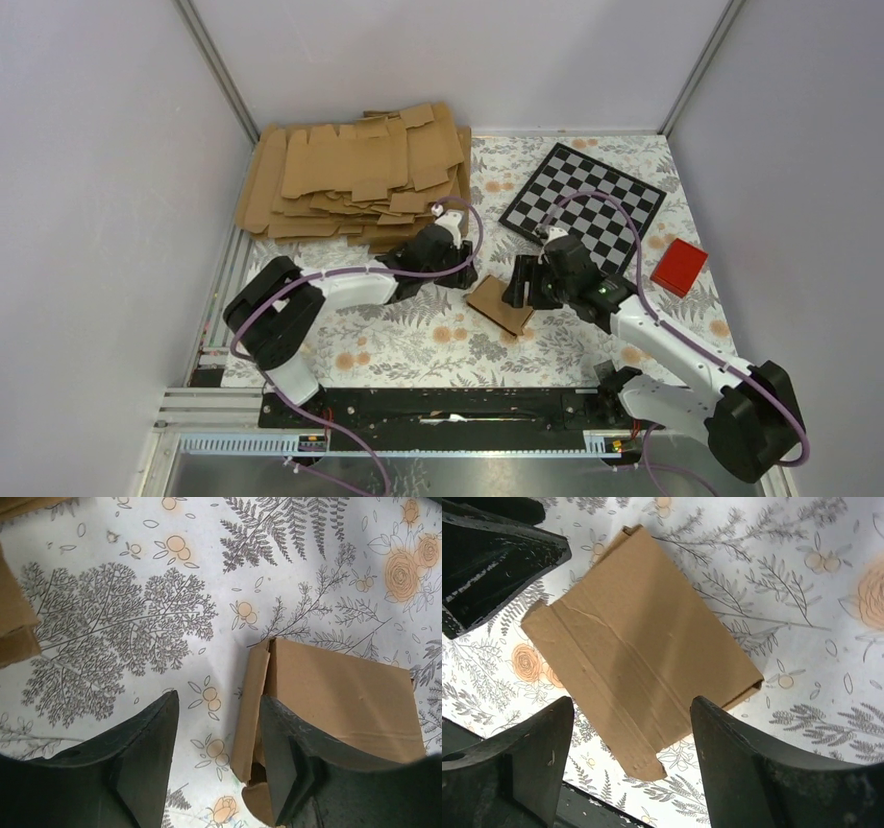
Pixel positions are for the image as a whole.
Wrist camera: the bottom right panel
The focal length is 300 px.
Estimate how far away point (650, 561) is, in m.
0.193
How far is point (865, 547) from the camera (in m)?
0.166
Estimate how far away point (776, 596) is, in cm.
19.0
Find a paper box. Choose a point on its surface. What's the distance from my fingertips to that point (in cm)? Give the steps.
Where the fingertips would meet: pixel (631, 702), depth ≈ 14.9 cm
Paper box: pixel (642, 641), depth ≈ 19.5 cm
Forward = object depth - fingertip depth = 19.5 - 14.9 = 4.6 cm
Right of the fingertips ≈ 0.7 cm
Down from the fingertips ≈ -3.4 cm
Distance = √(forward² + right² + down²) = √(4.6² + 0.7² + (-3.4)²) = 5.8 cm
